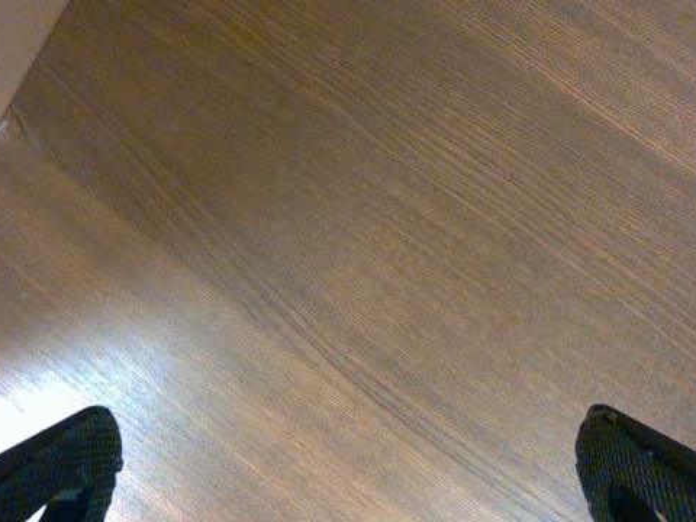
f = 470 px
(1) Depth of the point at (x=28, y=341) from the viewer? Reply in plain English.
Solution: From where the picture was taken, the point at (x=28, y=341) is about 42.8 cm away.
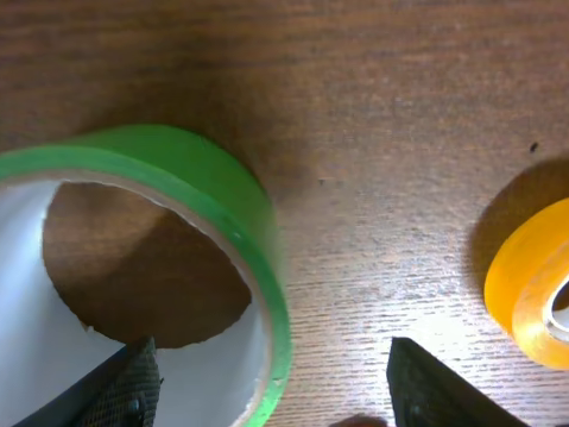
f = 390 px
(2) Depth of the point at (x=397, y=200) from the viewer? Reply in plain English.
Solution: From where the picture was taken, the point at (x=397, y=200) is about 13.1 cm away.
